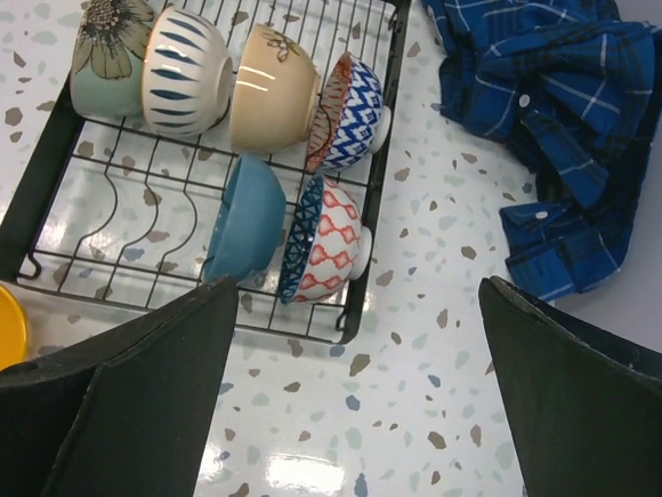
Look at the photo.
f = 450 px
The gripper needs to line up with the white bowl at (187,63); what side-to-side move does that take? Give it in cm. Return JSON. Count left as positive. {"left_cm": 13.7}
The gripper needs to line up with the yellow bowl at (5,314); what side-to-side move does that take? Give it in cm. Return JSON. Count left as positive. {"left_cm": 27.7}
